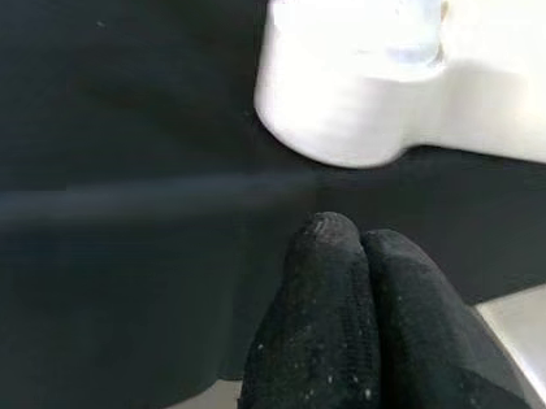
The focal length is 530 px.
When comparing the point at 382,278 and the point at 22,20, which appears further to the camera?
the point at 22,20

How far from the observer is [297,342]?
0.212 ft

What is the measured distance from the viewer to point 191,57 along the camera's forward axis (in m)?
0.230

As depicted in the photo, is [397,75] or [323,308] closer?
[323,308]

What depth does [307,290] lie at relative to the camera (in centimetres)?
7.2

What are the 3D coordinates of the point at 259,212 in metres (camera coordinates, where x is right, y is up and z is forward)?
(-0.004, -0.003, 0.189)

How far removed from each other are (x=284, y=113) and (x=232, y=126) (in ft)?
0.073

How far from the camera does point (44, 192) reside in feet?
0.536

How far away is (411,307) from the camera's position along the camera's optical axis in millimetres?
68

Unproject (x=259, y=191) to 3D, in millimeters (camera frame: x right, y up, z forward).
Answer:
(-4, 4, 186)

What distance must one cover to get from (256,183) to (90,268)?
60 millimetres

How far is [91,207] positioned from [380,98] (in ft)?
0.322

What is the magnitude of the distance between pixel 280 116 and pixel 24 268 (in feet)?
0.314

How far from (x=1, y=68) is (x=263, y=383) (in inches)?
7.13

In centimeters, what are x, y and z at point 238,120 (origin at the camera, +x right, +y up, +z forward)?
(-1.2, 3.2, 20.7)

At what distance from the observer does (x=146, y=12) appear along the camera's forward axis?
0.250 m

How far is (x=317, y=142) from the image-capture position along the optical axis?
0.631 feet

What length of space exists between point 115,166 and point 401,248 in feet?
0.387

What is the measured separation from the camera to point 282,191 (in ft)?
0.621

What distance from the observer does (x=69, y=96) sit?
19.7 cm

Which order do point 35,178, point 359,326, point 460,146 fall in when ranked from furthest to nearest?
point 460,146
point 35,178
point 359,326

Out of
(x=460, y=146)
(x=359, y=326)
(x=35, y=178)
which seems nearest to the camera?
(x=359, y=326)

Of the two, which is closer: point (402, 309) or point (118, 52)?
point (402, 309)
